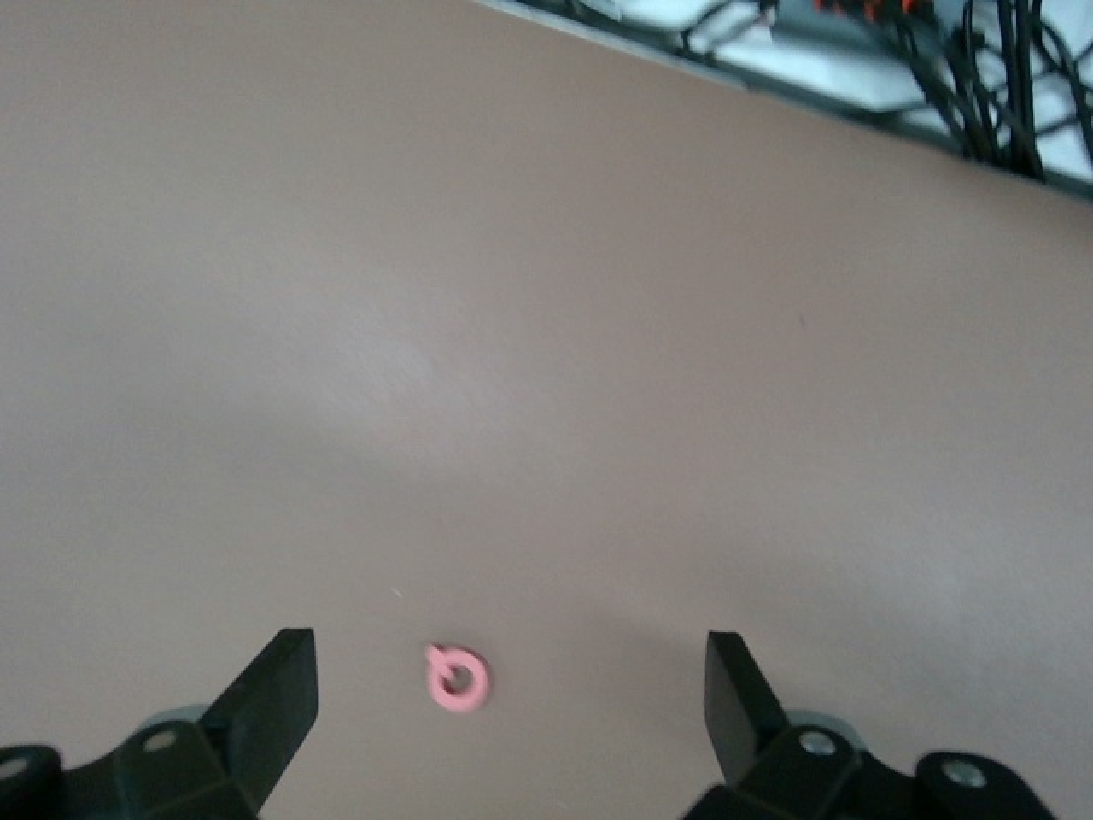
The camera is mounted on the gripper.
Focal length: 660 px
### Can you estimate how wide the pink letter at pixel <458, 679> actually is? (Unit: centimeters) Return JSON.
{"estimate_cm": 3.6}

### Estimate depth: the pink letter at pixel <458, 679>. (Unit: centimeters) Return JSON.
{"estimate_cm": 37.2}

